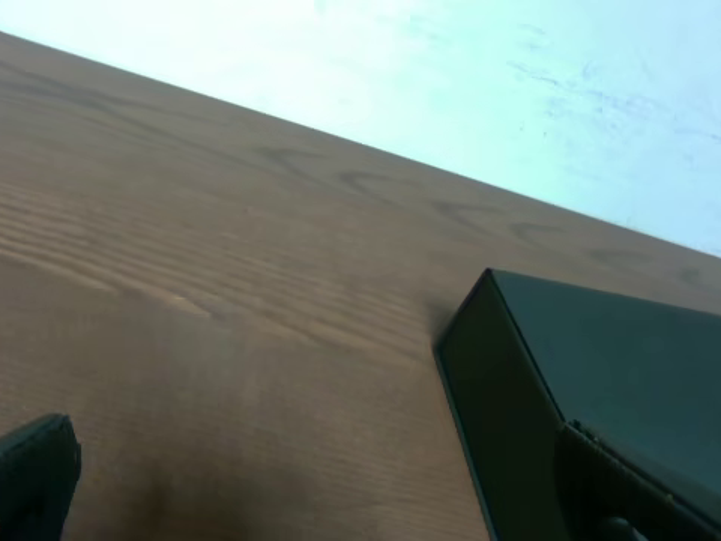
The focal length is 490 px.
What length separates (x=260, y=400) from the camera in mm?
279

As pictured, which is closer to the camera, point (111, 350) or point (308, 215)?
point (111, 350)

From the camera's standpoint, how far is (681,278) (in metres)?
0.628

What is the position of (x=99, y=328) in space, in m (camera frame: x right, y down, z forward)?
(-0.154, 0.034, 0.274)

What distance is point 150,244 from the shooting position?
1.124ft

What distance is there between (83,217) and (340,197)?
0.238m

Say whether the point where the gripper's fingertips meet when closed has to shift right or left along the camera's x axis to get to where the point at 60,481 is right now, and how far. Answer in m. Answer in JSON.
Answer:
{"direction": "left", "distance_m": 0.046}

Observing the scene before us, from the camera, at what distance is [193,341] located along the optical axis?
29.2 centimetres

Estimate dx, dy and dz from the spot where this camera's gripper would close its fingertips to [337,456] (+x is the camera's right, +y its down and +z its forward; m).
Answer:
(-0.004, 0.069, 0.176)

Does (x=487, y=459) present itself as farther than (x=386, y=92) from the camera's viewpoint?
No

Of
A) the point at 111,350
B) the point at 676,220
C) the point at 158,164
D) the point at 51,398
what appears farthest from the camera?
the point at 676,220

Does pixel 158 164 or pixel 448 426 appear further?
pixel 158 164

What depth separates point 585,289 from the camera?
0.337m

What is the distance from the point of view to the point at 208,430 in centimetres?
25.2

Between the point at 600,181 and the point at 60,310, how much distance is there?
0.638 metres

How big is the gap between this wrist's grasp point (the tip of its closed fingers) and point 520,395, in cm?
19.7

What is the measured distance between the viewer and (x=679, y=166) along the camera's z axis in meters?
0.652

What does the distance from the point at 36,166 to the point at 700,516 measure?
1.435 ft

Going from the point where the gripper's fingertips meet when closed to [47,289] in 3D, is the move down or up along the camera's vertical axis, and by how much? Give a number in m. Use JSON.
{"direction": "up", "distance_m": 0.022}

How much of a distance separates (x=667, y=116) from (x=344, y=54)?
394mm

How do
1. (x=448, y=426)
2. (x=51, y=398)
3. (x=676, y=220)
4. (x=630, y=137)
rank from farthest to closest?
(x=676, y=220)
(x=630, y=137)
(x=448, y=426)
(x=51, y=398)

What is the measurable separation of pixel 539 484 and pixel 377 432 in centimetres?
9.2

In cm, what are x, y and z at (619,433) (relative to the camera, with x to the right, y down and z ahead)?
(12.2, 7.7, 24.1)

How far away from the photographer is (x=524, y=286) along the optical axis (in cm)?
31.3

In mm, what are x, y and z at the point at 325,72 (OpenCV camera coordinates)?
(-42, -229, 565)

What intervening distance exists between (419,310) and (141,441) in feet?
0.755

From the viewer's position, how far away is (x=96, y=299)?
28.9 cm
